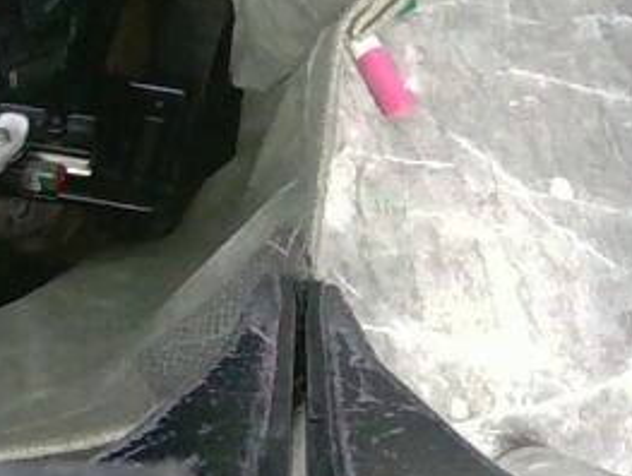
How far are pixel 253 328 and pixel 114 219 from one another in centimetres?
15.6

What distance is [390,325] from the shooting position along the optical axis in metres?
0.41

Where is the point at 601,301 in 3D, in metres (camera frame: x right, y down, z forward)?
(0.125, 0.028, 0.415)

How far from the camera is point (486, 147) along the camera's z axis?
42.0 cm

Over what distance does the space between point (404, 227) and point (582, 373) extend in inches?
3.93

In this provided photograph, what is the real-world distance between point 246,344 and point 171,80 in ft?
0.61

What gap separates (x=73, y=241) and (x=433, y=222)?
18.7 centimetres

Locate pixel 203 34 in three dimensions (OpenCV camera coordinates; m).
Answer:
(-0.035, -0.064, 0.292)

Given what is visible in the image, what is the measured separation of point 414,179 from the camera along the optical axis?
0.42 m

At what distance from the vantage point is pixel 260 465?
3.20 inches

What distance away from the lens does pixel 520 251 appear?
41.7 centimetres

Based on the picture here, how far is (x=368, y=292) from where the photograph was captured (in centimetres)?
41.5

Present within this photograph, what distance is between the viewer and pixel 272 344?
11.4cm

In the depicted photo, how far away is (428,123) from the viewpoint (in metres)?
0.42

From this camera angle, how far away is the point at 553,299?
415 millimetres

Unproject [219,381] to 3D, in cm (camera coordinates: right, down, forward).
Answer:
(-1.0, 1.5, 10.2)
